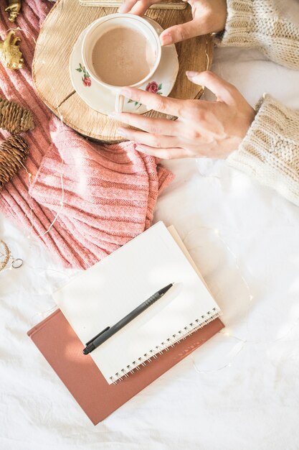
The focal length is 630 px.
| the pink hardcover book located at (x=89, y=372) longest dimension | 23 centimeters |
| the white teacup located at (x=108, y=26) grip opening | 10 centimeters |
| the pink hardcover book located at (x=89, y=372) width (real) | 16 centimeters |
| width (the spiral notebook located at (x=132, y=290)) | 15 centimeters |
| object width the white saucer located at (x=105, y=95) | 13 centimeters |
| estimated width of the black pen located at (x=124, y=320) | 1 centimeter |
